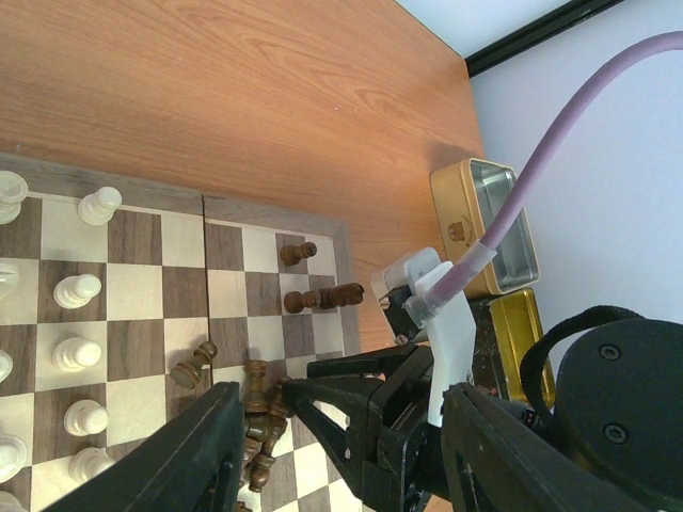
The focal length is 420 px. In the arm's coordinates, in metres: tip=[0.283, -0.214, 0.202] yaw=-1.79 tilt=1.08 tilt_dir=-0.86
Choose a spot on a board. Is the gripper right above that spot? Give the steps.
Board: pixel (190, 271)
Going straight down, the gripper lands at: (110, 408)
Gap right in the picture ≈ 0.041 m
Gap up in the picture ≈ 0.079 m
Picture right, in the arm's axes = (cos(yaw), sin(yaw)) = (cos(-1.79), sin(-1.79)) = (-0.217, -0.976)
Picture up, in the arm's axes = (-sin(yaw), cos(yaw)) = (0.976, -0.217)
Move = gap right * picture right + gap up * picture up = 0.041 * (-0.217, -0.976) + 0.079 * (0.976, -0.217) = (0.068, -0.057) m
Goal = tip + move = (0.283, -0.214) + (0.068, -0.057) = (0.351, -0.271) m
Distance to move = sqrt(0.068^2 + (-0.057)^2) = 0.089 m
Lined up (within 0.02 m)? 0.089 >= 0.02, so no
